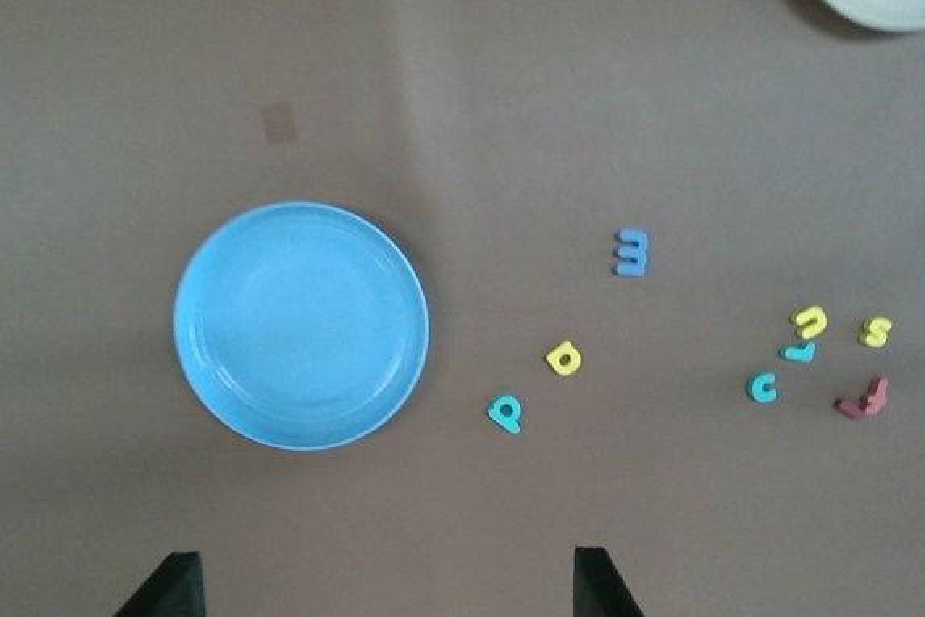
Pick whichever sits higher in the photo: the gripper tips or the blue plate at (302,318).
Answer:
the blue plate at (302,318)
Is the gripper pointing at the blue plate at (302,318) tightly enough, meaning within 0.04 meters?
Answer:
no
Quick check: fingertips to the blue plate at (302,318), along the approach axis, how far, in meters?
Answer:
roughly 0.350 meters
